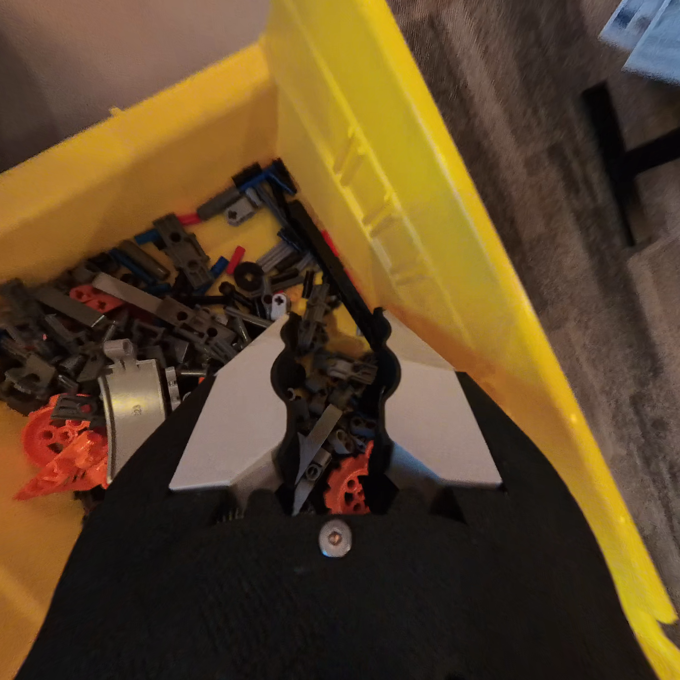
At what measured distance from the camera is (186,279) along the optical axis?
0.15m

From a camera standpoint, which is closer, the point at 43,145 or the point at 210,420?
the point at 210,420

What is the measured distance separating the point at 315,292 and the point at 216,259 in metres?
0.06

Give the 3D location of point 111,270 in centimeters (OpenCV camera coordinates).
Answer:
(-11.6, -3.5, 14.5)

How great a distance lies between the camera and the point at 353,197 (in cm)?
11.7

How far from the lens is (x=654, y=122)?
101.8 cm

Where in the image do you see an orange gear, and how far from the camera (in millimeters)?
(348, 485), 160 millimeters

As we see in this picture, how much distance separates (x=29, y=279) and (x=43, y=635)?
146 millimetres

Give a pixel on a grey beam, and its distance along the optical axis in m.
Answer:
(316, 441), 0.147 m

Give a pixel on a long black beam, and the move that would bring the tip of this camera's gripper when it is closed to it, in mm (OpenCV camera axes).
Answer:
(331, 265), offset (-3, -27, 0)

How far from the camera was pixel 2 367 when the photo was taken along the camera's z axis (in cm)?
13.5

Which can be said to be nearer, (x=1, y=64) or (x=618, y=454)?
(x=1, y=64)

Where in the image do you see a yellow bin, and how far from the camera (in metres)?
(386, 184), 0.094 metres

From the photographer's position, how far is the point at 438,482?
0.206ft

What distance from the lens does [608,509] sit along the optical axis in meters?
0.09

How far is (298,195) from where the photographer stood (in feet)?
0.52

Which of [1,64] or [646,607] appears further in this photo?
[1,64]

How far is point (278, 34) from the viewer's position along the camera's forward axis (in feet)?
0.31

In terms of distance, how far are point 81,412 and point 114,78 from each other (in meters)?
0.16

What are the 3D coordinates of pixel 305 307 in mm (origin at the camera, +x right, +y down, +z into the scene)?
(-20, -18, 162)

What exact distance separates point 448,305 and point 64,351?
17.5 cm
